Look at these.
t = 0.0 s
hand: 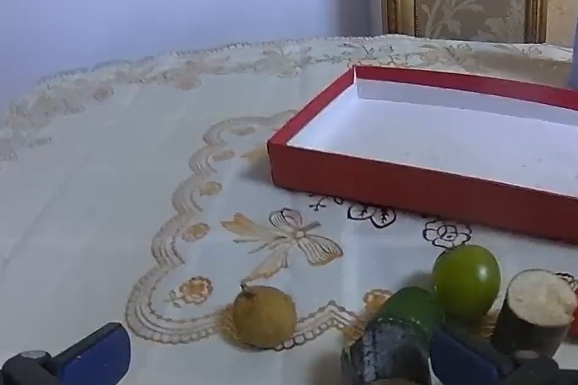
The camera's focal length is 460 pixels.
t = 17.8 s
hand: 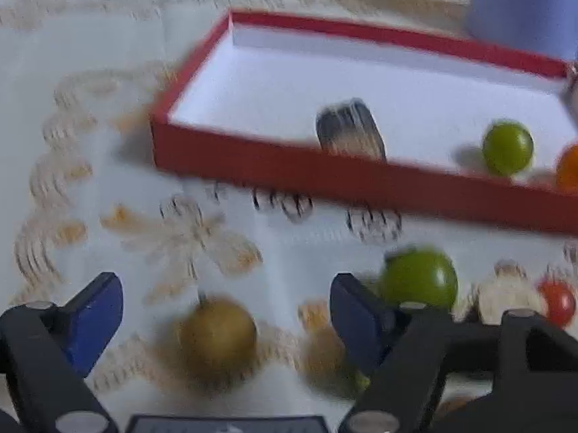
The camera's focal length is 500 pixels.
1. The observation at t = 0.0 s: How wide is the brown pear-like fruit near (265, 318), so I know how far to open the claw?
2.9 centimetres
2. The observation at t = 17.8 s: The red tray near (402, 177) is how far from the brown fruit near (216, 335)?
12.7 centimetres
